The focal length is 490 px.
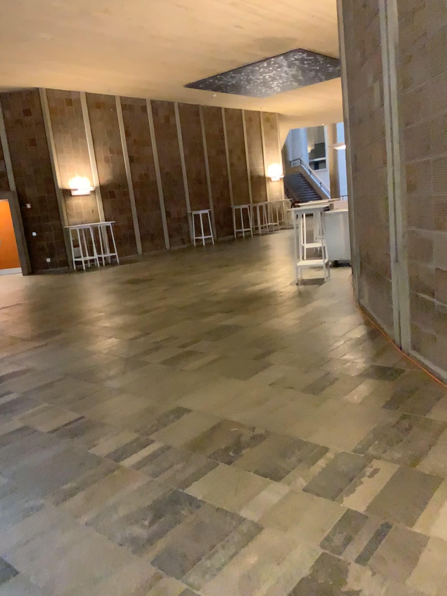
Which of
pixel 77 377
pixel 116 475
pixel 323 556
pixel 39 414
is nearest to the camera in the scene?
pixel 323 556

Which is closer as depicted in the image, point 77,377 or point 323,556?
point 323,556

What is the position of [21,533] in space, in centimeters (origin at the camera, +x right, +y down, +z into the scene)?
(-95, 114, 232)

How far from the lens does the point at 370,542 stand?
79.6 inches

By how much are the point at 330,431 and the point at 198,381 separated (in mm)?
1359

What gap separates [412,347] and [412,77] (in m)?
2.05

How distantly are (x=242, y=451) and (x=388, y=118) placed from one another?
8.72 feet

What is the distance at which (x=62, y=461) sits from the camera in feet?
9.68

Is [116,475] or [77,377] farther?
[77,377]

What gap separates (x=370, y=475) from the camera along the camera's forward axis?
8.15 feet

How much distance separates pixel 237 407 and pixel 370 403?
900mm

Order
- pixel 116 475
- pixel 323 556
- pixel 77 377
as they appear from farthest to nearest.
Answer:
pixel 77 377, pixel 116 475, pixel 323 556

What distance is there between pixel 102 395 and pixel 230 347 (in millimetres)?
1431

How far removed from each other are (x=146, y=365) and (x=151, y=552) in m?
2.51

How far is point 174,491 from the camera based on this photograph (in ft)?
8.27

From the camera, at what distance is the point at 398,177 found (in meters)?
3.76

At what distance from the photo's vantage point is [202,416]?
11.1 feet

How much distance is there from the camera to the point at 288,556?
2.00 meters

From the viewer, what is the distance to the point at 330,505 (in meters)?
2.28

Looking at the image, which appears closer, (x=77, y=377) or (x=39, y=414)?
(x=39, y=414)

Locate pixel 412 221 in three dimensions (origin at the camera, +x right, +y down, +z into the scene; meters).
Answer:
(1.45, -0.54, 3.76)

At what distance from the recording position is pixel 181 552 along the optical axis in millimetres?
2086

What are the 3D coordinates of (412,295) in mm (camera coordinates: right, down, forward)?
(1525, 34, 3965)
